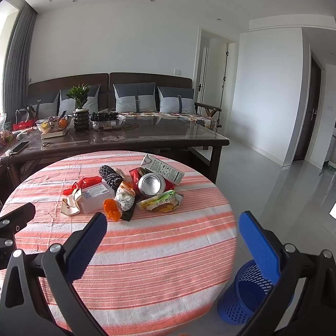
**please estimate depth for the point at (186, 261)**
I'd say 0.25 metres.

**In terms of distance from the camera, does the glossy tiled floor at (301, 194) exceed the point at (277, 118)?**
Nope

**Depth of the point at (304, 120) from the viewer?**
Maybe 1.85 metres.

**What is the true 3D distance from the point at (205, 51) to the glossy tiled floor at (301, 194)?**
About 3.57 metres apart.

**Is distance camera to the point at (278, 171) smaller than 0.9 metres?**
Nope

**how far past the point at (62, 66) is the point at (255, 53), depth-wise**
0.41 metres behind.

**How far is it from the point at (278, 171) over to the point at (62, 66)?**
Roughly 3.44 metres in a straight line.

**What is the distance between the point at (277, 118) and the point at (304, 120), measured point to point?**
0.59 metres

